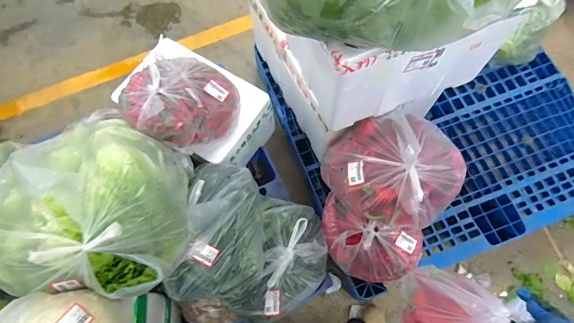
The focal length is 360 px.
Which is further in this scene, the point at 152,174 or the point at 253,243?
the point at 253,243

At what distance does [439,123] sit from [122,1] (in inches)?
64.85

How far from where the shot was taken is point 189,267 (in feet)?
3.045

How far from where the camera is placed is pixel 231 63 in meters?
1.693

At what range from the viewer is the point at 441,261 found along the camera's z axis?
1235 millimetres

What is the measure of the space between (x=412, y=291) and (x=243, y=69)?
1.232m

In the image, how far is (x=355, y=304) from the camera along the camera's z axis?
1.292 m

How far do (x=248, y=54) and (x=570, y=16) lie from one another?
157.4 cm

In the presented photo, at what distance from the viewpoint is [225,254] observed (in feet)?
3.167

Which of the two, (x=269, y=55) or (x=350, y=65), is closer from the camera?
(x=350, y=65)

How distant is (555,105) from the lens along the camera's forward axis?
1423mm

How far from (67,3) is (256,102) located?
142.0cm

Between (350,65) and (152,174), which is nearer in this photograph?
(350,65)

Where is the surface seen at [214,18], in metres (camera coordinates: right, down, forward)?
(-0.367, -0.724, 1.836)

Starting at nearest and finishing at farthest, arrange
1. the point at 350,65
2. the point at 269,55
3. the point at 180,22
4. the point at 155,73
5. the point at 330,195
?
the point at 350,65, the point at 155,73, the point at 330,195, the point at 269,55, the point at 180,22

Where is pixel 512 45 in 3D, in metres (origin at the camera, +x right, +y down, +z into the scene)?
(0.854, -0.438, 1.369)

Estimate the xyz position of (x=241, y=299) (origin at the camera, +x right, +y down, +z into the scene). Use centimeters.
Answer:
(-13.0, 38.9, 102.1)

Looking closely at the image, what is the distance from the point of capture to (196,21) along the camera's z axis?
1.818 m

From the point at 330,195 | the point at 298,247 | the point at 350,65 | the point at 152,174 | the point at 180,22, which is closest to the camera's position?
the point at 350,65

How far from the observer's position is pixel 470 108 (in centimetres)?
140.7

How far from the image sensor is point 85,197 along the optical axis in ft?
2.406

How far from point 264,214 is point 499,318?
654 millimetres

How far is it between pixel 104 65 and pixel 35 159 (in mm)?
1110
